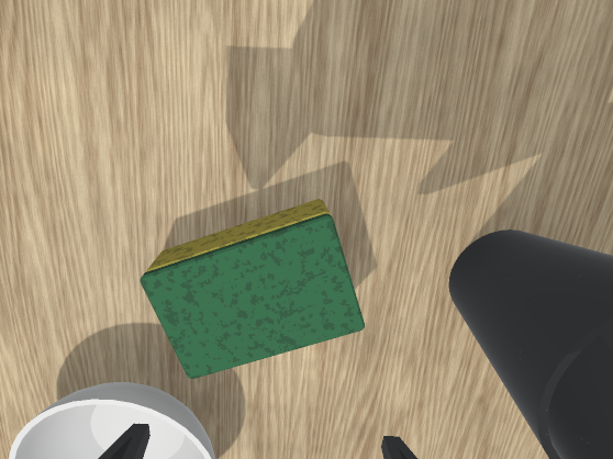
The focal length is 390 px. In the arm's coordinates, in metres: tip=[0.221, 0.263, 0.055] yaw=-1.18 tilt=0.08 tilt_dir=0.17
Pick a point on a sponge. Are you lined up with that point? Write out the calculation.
Sponge: pixel (254, 290)
Spot straight below the gripper: (268, 316)
Error right in the picture ~ -0.007 m
Error up in the picture ~ 0.013 m
Picture right, in the arm's axes = (cos(yaw), sin(yaw)) = (cos(-1.18), sin(-1.18)) = (0.381, -0.925)
Picture up, in the arm's axes = (-sin(yaw), cos(yaw)) = (0.925, 0.381)
Move = error right * picture right + error up * picture up = -0.007 * (0.381, -0.925) + 0.013 * (0.925, 0.381) = (0.009, 0.011) m
Goal = tip + move = (0.221, 0.263) + (0.009, 0.011) = (0.230, 0.274) m
Distance to move = sqrt(0.009**2 + 0.011**2) = 0.014 m
Lined up (within 0.02 m)? 0.014 < 0.02, so yes
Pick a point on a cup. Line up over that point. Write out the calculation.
Cup: pixel (542, 333)
Spot straight below the gripper: (268, 316)
Error right in the picture ~ 0.088 m
Error up in the picture ~ 0.023 m (measured in the arm's xy plane; from this camera angle, the point appears below the landing spot)
Picture right, in the arm's axes = (cos(yaw), sin(yaw)) = (cos(-1.18), sin(-1.18)) = (0.381, -0.925)
Picture up, in the arm's axes = (-sin(yaw), cos(yaw)) = (0.925, 0.381)
Move = error right * picture right + error up * picture up = 0.088 * (0.381, -0.925) + 0.023 * (0.925, 0.381) = (0.055, -0.073) m
Goal = tip + move = (0.221, 0.263) + (0.055, -0.073) = (0.276, 0.190) m
Distance to move = sqrt(0.055**2 + (-0.073)**2) = 0.091 m
Lined up before the move (within 0.02 m)? 0.091 >= 0.02, so no
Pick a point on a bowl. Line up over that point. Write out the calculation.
Bowl: pixel (95, 428)
Spot straight below the gripper: (268, 316)
Error right in the picture ~ -0.102 m
Error up in the picture ~ -0.100 m
Picture right, in the arm's axes = (cos(yaw), sin(yaw)) = (cos(-1.18), sin(-1.18)) = (0.381, -0.925)
Picture up, in the arm's axes = (-sin(yaw), cos(yaw)) = (0.925, 0.381)
Move = error right * picture right + error up * picture up = -0.102 * (0.381, -0.925) + (-0.100) * (0.925, 0.381) = (-0.131, 0.056) m
Goal = tip + move = (0.221, 0.263) + (-0.131, 0.056) = (0.090, 0.319) m
Distance to move = sqrt((-0.131)**2 + 0.056**2) = 0.142 m
Lined up before the move (within 0.02 m)? 0.142 >= 0.02, so no
